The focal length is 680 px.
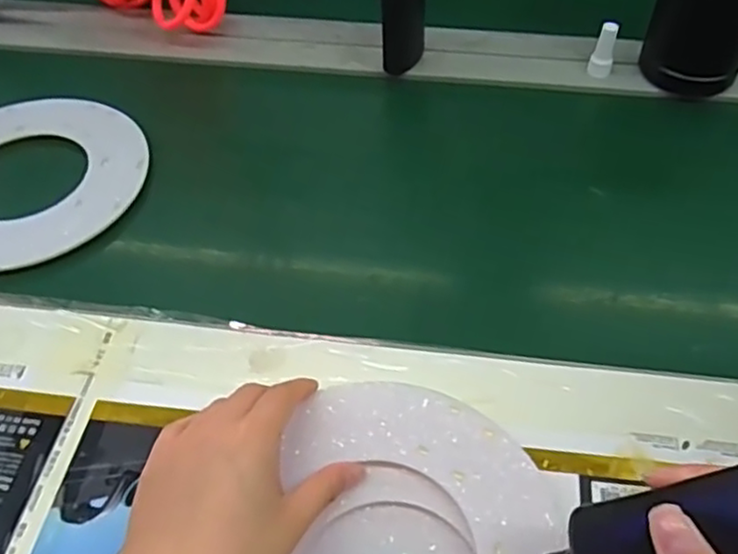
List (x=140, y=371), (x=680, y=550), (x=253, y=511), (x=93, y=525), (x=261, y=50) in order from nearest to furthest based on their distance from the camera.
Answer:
(x=680, y=550)
(x=253, y=511)
(x=93, y=525)
(x=140, y=371)
(x=261, y=50)

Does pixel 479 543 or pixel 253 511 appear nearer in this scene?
pixel 253 511

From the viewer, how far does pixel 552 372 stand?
1.428ft

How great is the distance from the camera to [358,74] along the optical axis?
632 millimetres

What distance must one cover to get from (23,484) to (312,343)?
18.6 centimetres

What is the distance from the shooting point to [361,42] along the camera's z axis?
68.0cm

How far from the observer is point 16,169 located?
0.561 m

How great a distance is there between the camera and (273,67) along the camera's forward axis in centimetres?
64.0

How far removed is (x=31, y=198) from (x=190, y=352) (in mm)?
213

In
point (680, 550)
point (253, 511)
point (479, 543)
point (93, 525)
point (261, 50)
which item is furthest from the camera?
point (261, 50)

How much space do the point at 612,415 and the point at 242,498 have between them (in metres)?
0.235

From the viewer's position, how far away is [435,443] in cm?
37.7

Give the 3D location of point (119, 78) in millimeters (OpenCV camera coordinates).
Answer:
(-248, -198, 673)

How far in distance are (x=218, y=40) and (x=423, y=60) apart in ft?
0.675

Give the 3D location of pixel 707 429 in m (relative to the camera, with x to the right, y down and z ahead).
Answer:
(0.206, 0.093, 0.409)

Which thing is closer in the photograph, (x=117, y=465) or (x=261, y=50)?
(x=117, y=465)

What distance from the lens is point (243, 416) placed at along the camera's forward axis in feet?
1.096

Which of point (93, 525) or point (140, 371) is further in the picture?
point (140, 371)

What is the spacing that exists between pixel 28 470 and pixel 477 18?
0.964m

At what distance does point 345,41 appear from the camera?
0.670 meters

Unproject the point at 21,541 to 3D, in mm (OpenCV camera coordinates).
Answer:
(-189, 144, 380)

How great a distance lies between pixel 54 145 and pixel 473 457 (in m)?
0.440

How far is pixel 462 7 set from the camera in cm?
109.3
